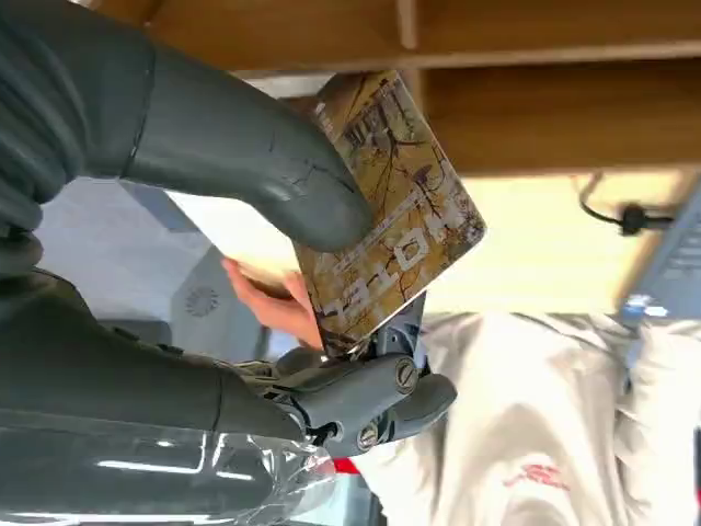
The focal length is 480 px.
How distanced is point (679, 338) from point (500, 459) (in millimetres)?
356

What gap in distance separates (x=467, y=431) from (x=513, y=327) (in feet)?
0.681

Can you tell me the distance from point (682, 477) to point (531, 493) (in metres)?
0.236

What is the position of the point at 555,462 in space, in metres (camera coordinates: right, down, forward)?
(0.354, 0.345, 0.795)

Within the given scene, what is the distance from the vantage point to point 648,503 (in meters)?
0.746

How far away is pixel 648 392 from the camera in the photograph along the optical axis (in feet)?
2.378

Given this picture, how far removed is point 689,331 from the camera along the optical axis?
68.4 cm

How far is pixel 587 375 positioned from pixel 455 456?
27.8 centimetres

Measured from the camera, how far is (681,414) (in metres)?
0.705

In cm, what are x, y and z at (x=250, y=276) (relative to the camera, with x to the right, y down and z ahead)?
(-12.0, 1.7, 57.7)

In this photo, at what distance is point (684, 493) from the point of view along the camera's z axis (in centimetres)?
72.6

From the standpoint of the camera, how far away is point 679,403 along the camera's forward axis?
702 mm

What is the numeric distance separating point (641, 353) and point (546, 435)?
0.214m

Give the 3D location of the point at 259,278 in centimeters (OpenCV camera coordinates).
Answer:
(-11.0, 1.9, 57.9)

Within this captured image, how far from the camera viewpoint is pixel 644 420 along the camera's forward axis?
2.420ft

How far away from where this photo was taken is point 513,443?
825mm

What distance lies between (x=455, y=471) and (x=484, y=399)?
0.456ft

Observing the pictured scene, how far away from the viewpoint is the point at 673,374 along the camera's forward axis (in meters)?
0.697
